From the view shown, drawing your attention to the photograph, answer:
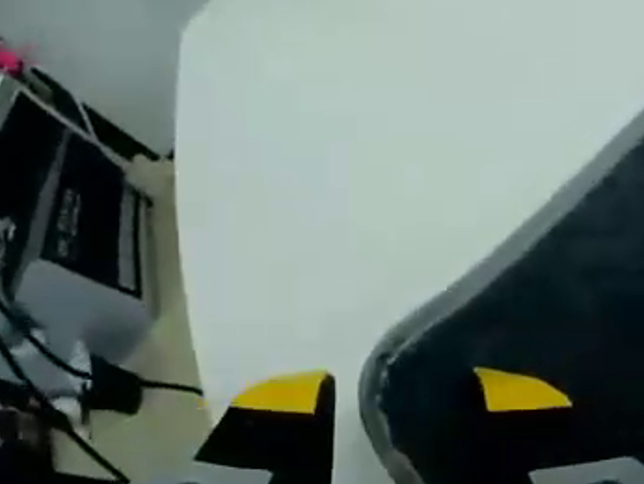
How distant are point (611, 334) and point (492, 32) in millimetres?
173

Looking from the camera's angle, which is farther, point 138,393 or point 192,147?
point 138,393

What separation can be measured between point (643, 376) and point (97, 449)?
2729 millimetres

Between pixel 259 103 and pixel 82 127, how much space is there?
2461 millimetres

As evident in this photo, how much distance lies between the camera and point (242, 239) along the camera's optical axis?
25.1 centimetres

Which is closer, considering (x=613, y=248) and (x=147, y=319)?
(x=613, y=248)

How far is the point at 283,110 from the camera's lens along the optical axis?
0.283 m

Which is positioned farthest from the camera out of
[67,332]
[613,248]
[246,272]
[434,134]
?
[67,332]

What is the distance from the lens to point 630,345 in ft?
0.294

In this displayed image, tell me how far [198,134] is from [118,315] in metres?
1.754

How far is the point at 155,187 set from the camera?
248.4cm

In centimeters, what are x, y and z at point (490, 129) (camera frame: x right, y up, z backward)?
(7.6, 5.1, -16.3)

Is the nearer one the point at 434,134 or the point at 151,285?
the point at 434,134

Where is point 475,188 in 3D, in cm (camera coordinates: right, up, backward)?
(6.5, 2.2, -15.8)

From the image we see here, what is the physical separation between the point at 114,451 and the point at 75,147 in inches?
69.01

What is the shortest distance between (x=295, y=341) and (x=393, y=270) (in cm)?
6.2

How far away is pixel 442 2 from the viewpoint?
8.68 inches

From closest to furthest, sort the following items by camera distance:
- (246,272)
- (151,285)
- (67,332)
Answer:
(246,272) → (67,332) → (151,285)

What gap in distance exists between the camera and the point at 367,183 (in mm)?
199

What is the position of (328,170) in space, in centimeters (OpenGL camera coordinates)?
(0.3, 4.1, -22.3)

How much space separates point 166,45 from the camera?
2.241 m

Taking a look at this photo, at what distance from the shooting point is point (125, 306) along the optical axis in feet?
5.911

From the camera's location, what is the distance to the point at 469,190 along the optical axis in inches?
6.29
